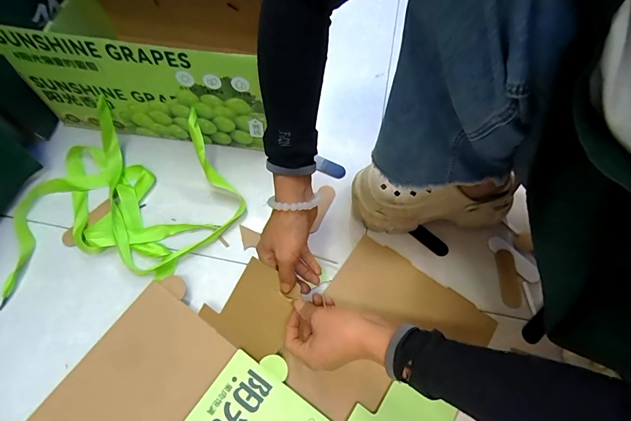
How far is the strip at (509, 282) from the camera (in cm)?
55.8
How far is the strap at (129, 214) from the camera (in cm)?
54.0
